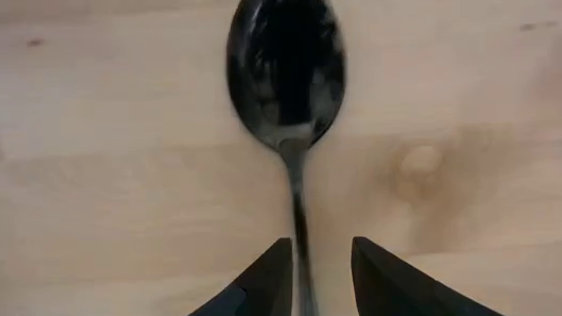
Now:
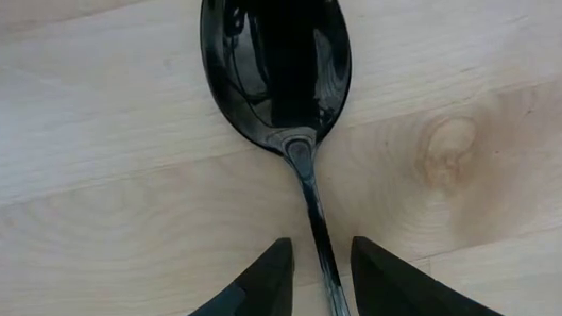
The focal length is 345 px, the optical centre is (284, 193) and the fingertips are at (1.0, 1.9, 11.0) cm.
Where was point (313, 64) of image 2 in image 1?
[310, 83]
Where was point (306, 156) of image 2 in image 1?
[296, 156]
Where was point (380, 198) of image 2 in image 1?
[354, 201]
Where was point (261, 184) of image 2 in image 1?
[255, 173]
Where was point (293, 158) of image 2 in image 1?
[285, 155]
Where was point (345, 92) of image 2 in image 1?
[337, 108]
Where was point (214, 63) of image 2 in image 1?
[235, 68]
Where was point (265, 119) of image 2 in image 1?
[267, 120]
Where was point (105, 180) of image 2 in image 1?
[125, 151]
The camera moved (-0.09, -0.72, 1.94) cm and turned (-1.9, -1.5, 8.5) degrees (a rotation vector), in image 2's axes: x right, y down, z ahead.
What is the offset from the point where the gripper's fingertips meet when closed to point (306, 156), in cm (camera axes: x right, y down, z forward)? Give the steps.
Same point in image 1: (296, 156)
Lens distortion: small
With the camera's turn undone = (296, 156) rotated by (1.9, 1.5, -8.5) degrees = (299, 142)
Shift in y = 142 − 156 = -14 px
Pixels from centre = 142 − 193 = -51 px
Depth = (focal length × move down − pixels from centre × move ahead) / shift = (345 × (-0.72) − (-51) × 1.94) / (-14) = (-248.4 − (-98.94)) / (-14) = -149.46 / (-14) = 10.7 cm
Right of the camera = (x − centre x) × depth / focal length = (306 − 284) × 10.7 / 345 = 0.7 cm
Down from the camera = (y − centre y) × depth / focal length = (156 − 193) × 10.7 / 345 = -1.1 cm
Offset = (right, down, depth) − fingertips = (0.7, -1.1, 10.7) − (1.0, 1.9, 11.0) = (-0.3, -3.0, -0.3) cm
Is that point where the fingertips would close? no
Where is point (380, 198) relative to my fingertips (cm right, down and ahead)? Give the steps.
Same point in image 1: (354, 201)
Lens distortion: small
With the camera's turn undone = (354, 201) rotated by (1.9, 1.5, -8.5) degrees = (363, 178)
Shift in y = 178 − 198 = -20 px
Pixels from centre = 178 − 193 = -15 px
Depth = (focal length × move down − pixels from centre × move ahead) / shift = (345 × (-0.72) − (-15) × 1.94) / (-20) = (-248.4 − (-29.1)) / (-20) = -219.3 / (-20) = 11.0 cm
Right of the camera = (x − centre x) × depth / focal length = (380 − 284) × 11.0 / 345 = 3.1 cm
Down from the camera = (y − centre y) × depth / focal length = (198 − 193) × 11.0 / 345 = 0.2 cm
Offset = (right, down, depth) − fingertips = (3.1, 0.2, 11.0) − (1.0, 1.9, 11.0) = (2.1, -1.7, 0.0) cm
Is that point where the fingertips would close? maybe
